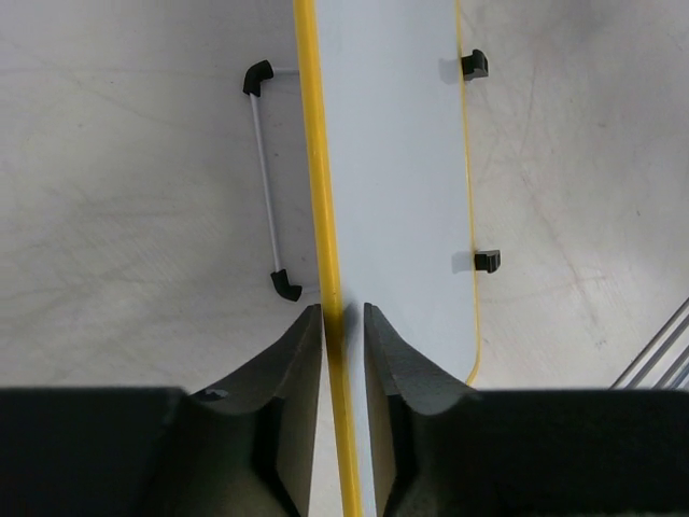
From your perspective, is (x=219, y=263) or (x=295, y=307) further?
(x=295, y=307)

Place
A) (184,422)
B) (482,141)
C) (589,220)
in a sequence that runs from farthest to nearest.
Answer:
(589,220) → (482,141) → (184,422)

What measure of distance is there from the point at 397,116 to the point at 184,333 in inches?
7.36

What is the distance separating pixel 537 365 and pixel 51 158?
40.1 cm

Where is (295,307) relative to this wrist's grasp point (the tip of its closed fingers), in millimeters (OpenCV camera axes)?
(-34, 12, 147)

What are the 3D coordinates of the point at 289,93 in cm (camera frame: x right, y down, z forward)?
(-3.9, -11.6, 28.5)

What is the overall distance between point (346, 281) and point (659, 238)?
1.377 feet

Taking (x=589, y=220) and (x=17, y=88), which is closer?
(x=17, y=88)

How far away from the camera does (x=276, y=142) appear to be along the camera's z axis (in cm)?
28.4

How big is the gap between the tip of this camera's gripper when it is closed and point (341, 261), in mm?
19

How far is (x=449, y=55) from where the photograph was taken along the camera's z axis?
29.4cm

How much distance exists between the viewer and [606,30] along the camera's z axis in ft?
1.235

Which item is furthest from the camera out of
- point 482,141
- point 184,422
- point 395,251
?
point 482,141

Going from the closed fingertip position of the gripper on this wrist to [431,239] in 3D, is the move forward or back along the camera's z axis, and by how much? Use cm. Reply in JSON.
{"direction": "forward", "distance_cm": 9.8}

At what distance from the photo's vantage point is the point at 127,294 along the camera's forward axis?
25.9 centimetres

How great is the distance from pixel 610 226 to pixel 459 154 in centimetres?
19.9

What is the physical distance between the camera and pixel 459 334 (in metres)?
0.302

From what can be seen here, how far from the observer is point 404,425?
44mm

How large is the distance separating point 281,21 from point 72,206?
0.581 ft

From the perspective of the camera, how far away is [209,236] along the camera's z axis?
10.78 inches

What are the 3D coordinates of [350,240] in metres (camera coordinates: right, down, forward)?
(0.001, -0.009, 0.157)

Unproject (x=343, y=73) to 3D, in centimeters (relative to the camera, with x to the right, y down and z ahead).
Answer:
(-0.1, -7.1, 15.6)

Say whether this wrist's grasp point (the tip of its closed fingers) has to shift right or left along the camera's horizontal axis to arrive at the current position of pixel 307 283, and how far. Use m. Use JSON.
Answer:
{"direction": "left", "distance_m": 0.026}

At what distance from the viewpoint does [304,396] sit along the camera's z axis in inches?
2.94

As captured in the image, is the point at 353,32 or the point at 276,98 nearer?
the point at 353,32

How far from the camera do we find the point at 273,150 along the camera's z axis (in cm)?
28.4

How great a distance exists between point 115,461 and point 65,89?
0.920ft
